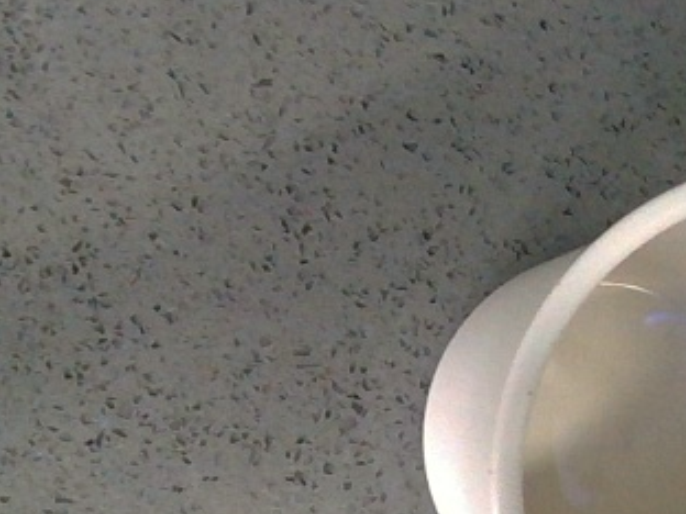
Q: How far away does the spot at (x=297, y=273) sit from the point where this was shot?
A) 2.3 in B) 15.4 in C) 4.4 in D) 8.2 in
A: D
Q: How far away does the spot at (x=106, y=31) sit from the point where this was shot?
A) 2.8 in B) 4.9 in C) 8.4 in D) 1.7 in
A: C
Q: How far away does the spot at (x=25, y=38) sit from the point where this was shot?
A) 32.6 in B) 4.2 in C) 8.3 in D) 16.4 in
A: C
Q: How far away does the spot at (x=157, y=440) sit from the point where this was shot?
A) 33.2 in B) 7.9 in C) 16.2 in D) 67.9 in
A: B
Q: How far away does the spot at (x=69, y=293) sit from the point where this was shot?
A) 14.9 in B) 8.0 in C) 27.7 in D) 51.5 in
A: B
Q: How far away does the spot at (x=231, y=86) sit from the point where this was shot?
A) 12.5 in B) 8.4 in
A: B
